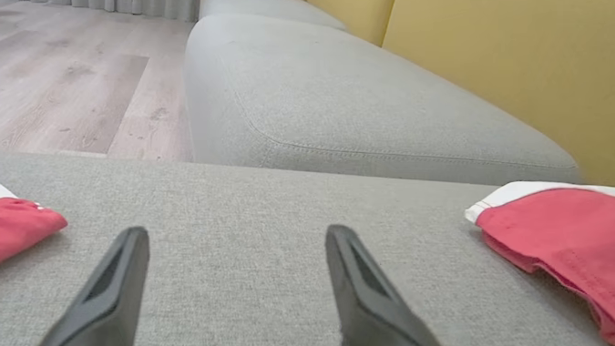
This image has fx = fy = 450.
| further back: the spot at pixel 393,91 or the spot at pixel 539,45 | the spot at pixel 539,45 |
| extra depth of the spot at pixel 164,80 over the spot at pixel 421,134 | 120.1 centimeters |
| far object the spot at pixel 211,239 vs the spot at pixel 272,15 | the spot at pixel 272,15 |
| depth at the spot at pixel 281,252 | 26.7 centimeters |
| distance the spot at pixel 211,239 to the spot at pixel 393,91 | 58.9 centimeters |
